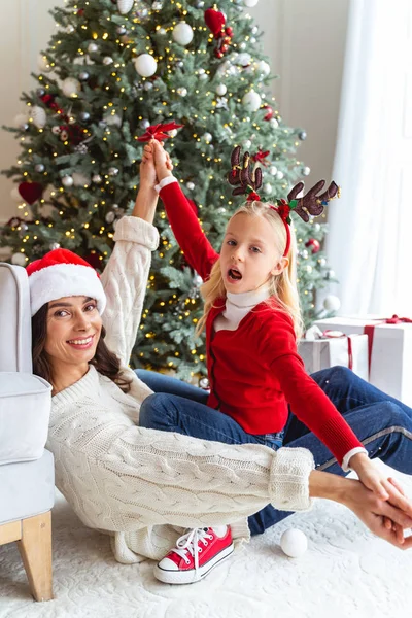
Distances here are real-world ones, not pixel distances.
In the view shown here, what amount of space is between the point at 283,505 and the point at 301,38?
3.52m

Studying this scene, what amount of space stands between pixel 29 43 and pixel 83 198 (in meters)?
1.78

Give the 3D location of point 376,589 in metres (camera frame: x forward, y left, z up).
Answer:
(1.59, -0.39, -0.64)

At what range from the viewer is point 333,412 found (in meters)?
1.34

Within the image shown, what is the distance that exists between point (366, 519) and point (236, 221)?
30.6 inches

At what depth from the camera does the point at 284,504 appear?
1.37 meters

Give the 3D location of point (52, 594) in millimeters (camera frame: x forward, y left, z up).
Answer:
(1532, 339, -629)

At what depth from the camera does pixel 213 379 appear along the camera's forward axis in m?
1.78

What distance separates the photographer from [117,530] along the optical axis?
1.57 meters

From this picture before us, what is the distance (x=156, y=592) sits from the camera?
1.56 meters

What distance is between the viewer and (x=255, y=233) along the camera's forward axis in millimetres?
1693

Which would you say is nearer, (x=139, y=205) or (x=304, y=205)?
(x=304, y=205)

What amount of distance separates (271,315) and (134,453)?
0.45 meters

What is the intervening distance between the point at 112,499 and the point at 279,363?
47 cm

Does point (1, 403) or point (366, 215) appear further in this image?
point (366, 215)

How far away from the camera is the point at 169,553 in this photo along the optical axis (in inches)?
64.6

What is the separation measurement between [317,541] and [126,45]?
7.48 ft

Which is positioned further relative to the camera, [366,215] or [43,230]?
[366,215]

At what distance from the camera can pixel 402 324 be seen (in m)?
2.80

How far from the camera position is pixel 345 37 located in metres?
4.08

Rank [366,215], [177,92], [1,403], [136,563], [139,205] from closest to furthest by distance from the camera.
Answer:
[1,403] < [136,563] < [139,205] < [177,92] < [366,215]

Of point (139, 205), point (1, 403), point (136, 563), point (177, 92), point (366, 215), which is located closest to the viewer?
point (1, 403)

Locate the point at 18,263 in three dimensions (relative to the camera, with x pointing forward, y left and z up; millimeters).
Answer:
(3211, 867, 211)
